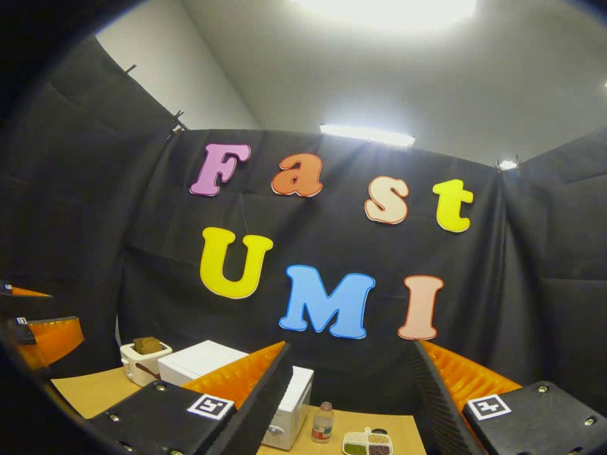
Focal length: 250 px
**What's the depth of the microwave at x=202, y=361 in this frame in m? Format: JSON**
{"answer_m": 0.615}

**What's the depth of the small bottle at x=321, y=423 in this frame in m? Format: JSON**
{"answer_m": 0.457}

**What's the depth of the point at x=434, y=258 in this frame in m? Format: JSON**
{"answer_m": 0.835}

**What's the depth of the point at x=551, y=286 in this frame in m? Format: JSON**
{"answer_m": 0.434}

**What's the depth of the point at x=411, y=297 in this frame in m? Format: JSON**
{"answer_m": 0.810}

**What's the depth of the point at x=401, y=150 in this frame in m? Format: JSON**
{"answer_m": 1.017}

